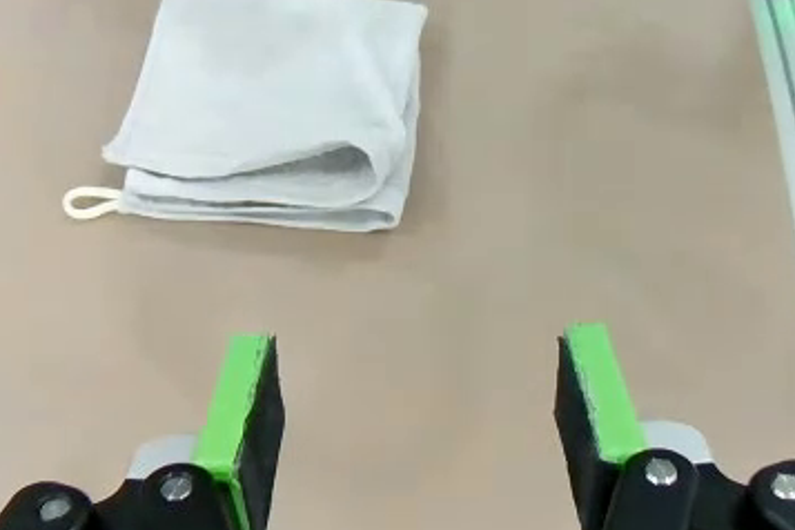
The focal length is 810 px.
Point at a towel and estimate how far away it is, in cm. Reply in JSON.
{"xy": [275, 105], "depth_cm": 52.0}
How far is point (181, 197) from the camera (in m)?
0.482
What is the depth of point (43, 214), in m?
0.473
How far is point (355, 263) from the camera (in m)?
0.467
